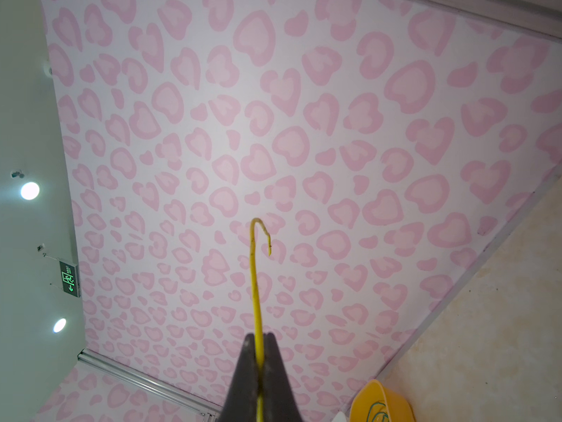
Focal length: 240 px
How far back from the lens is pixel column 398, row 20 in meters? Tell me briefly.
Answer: Looks like 0.369m.
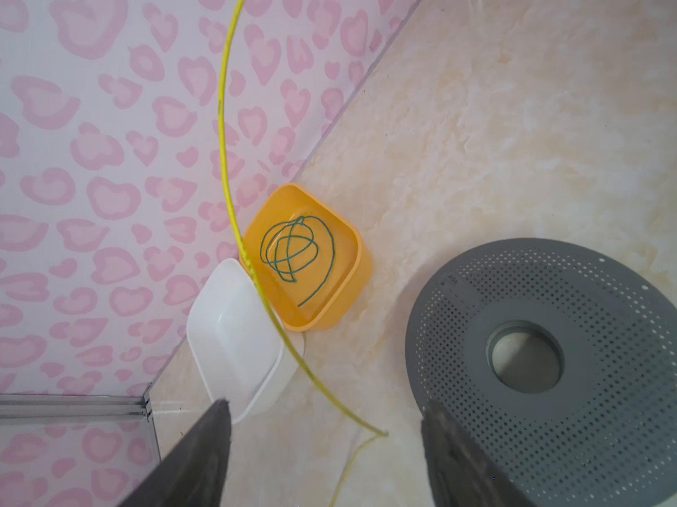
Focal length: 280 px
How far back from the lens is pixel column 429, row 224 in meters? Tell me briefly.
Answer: Looks like 0.405m.
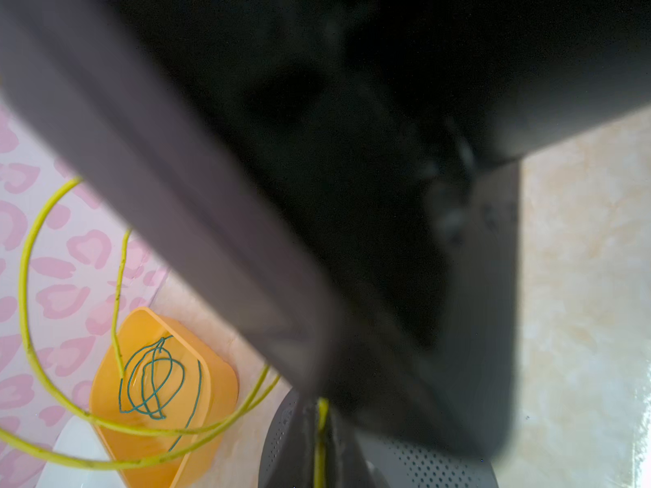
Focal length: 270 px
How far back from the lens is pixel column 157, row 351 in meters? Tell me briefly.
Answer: Looks like 0.459m.
